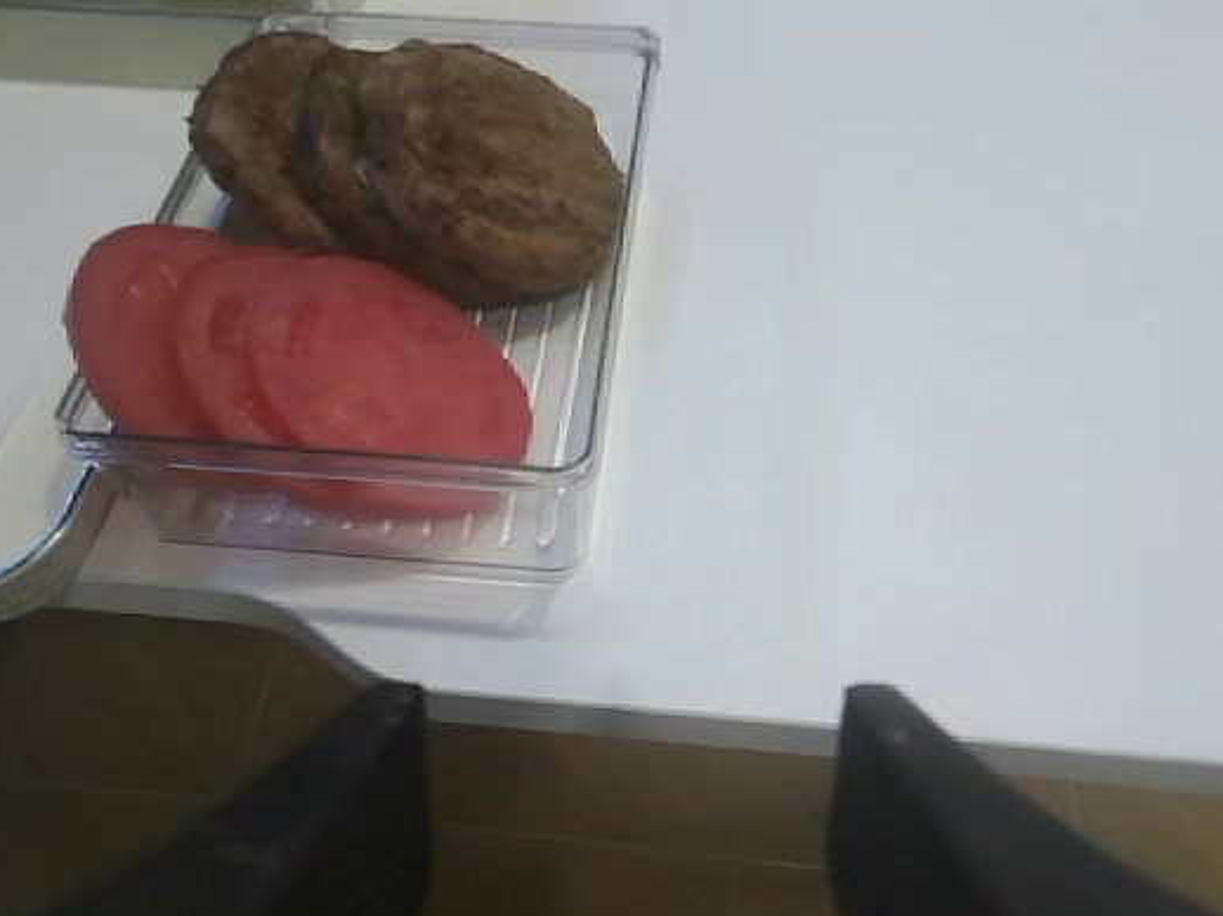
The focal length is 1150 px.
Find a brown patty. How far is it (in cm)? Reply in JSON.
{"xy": [496, 171], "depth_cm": 35.4}
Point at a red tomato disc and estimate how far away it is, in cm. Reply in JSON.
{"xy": [128, 272], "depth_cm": 30.0}
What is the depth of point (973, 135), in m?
0.430
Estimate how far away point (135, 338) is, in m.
0.293
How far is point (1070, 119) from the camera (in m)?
0.436
